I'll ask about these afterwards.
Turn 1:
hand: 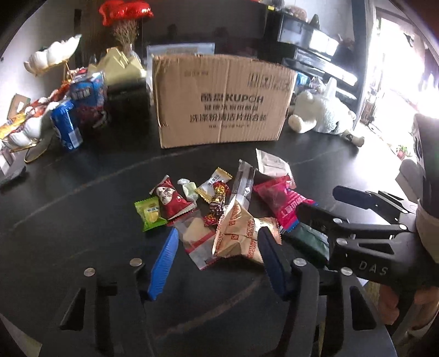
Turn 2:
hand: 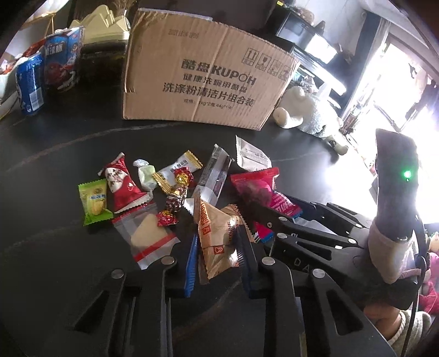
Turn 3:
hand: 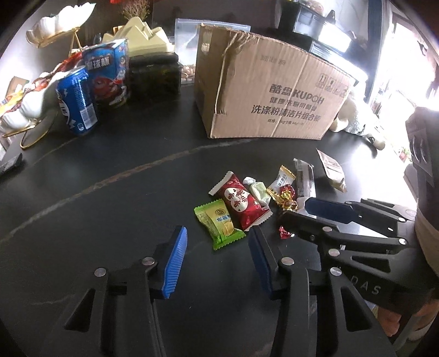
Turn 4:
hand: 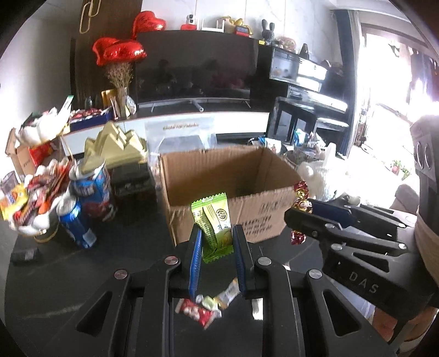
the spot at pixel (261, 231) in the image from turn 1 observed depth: 11.1 cm
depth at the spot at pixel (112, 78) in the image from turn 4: 100.4 cm
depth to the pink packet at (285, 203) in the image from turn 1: 19.2 cm
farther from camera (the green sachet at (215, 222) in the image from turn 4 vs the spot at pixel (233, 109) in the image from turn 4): the spot at pixel (233, 109) in the image from turn 4
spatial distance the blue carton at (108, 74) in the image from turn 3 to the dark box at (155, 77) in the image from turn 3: 9.4 cm
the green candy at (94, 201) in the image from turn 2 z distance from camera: 11.9 cm
